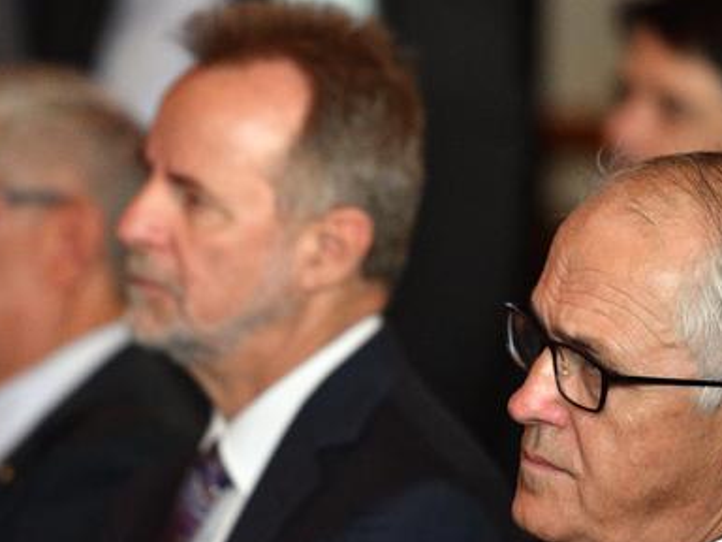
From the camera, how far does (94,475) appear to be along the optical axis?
19.2 ft

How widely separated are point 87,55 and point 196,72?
160 inches

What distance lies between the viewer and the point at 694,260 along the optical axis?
11.9ft

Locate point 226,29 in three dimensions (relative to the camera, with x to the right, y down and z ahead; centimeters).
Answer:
(-17, -30, 539)

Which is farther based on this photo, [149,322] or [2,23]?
[2,23]

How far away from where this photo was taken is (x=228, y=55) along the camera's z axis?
5317mm

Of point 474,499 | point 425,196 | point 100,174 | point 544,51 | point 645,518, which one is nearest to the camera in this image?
point 645,518

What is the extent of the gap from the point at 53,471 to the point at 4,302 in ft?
2.17

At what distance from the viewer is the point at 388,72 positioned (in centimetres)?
524

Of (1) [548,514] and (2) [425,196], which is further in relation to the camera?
(2) [425,196]

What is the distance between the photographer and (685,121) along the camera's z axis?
7312 millimetres

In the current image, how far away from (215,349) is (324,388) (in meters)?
0.23

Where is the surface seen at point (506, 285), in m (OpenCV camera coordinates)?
(0.30, 0.03, 8.67)

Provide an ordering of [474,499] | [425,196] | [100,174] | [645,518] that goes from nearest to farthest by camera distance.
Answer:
1. [645,518]
2. [474,499]
3. [100,174]
4. [425,196]

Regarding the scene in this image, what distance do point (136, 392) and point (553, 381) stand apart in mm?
2342

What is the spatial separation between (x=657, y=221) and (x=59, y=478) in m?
2.25

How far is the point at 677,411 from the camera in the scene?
12.1ft

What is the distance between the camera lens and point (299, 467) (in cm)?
488

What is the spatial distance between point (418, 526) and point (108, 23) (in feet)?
15.6

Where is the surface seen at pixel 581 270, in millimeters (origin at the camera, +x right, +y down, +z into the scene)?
(196, -1, 3785)

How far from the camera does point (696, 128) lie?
23.9ft

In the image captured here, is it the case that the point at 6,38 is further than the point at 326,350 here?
Yes

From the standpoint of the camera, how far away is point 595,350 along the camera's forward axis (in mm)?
3732
